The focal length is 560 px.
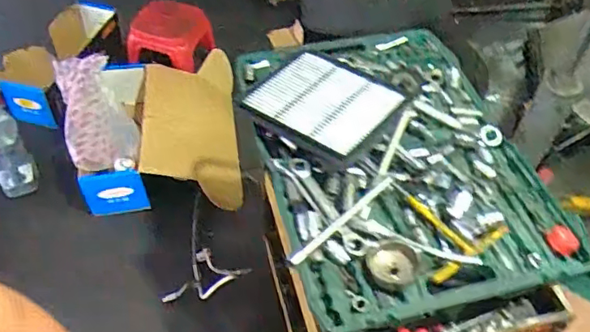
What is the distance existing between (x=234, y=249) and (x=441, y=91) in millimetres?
985

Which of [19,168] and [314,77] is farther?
[19,168]

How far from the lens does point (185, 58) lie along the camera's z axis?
2.33 metres

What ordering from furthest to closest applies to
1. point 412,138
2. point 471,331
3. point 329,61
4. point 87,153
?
point 87,153 > point 329,61 > point 412,138 > point 471,331

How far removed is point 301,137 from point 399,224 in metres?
0.24

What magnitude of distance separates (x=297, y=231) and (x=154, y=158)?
111.1 centimetres

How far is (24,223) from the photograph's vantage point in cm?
195.9

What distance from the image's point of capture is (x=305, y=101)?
106.9 cm

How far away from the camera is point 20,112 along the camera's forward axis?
2.28 meters

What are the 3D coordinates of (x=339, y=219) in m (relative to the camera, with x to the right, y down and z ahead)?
(0.072, 0.086, 0.908)

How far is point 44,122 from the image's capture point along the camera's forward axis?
2292 mm

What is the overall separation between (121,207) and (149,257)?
7.67 inches

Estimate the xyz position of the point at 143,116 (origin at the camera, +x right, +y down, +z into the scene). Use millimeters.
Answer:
(-566, -186, 2079)

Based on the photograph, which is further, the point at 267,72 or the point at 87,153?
the point at 87,153

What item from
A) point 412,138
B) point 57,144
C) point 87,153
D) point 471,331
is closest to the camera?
point 471,331

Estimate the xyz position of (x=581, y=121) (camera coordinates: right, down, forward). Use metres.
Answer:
(1.051, -0.165, 2.047)

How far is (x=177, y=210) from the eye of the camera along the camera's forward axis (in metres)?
1.90

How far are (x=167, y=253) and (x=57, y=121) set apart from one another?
2.644ft

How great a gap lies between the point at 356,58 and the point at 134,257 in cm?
111.3

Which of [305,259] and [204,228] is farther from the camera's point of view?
[204,228]

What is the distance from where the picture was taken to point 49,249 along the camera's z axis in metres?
1.93

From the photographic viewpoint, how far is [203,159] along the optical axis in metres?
1.98

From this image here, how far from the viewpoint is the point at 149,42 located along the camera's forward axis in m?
2.33
